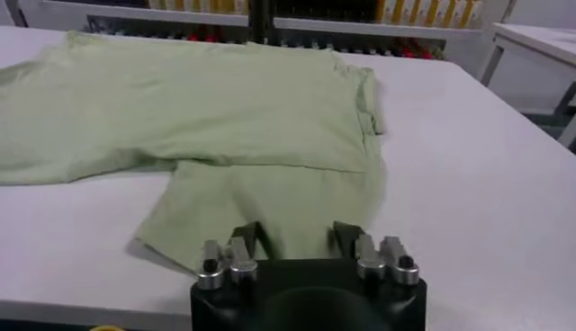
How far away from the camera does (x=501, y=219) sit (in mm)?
260

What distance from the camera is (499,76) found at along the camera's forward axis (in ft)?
6.668

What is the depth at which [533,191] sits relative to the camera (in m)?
0.292

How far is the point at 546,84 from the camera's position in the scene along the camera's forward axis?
6.728 feet

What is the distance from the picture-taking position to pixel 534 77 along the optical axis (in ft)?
6.664

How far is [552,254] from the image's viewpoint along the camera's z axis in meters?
0.234

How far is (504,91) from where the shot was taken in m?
2.084

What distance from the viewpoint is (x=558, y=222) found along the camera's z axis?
261 mm

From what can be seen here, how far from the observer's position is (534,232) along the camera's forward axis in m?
0.250
